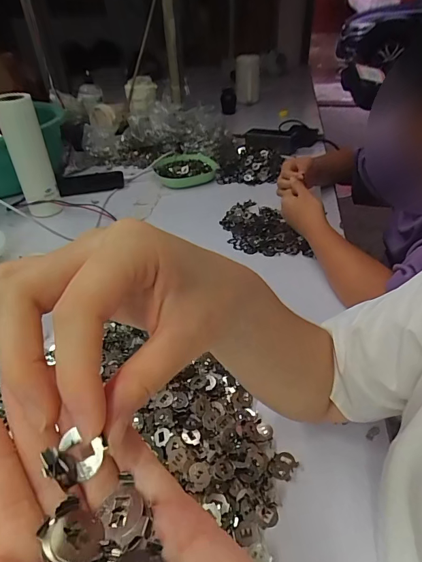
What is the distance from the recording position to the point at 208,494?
1.008ft

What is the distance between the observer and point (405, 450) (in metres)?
0.230

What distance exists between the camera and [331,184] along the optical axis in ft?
2.662

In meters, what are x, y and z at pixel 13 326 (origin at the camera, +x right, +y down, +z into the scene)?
(-0.063, 0.015, 0.121)

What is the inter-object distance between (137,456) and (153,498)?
1.6 cm

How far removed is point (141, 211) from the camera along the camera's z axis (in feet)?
2.584

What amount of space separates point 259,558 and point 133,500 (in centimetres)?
21.2

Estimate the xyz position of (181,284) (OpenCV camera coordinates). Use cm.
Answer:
(-1.2, 0.1, 15.0)

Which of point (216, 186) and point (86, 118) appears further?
point (86, 118)

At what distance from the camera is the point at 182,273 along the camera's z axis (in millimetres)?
150

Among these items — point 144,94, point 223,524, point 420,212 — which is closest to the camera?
point 223,524

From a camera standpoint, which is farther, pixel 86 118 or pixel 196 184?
pixel 86 118

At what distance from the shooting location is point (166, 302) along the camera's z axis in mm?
148

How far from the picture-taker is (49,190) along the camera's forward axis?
2.406 ft

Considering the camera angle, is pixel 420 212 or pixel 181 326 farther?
pixel 420 212

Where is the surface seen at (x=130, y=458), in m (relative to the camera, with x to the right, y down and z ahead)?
(-0.031, 0.068, 0.144)

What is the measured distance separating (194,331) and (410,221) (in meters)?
0.576

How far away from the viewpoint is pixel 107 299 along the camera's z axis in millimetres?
124

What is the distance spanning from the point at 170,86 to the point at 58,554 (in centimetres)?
125.0

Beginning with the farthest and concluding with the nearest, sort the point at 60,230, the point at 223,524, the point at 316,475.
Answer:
the point at 60,230 → the point at 316,475 → the point at 223,524

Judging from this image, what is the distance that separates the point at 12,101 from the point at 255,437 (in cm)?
65.8

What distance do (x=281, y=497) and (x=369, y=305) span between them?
18.0 cm

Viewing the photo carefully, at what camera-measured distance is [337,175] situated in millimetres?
800
